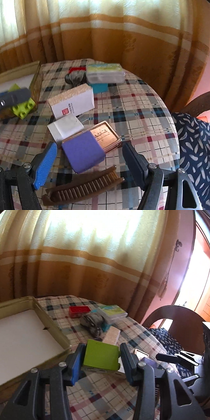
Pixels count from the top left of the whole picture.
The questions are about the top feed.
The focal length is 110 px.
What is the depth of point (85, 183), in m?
0.108
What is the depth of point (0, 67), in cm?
82.0
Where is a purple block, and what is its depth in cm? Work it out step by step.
Position in the image: (83, 154)
Endpoints: (68, 159), (99, 144)
Apparent size = √((99 - 68)² + (159 - 144)²) = 34 px
Actual size ≈ 3.8 cm
Depth = focal length · actual size / apparent size = 110 · 3.8 / 34 = 12.3 cm
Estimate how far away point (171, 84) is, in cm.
32.6
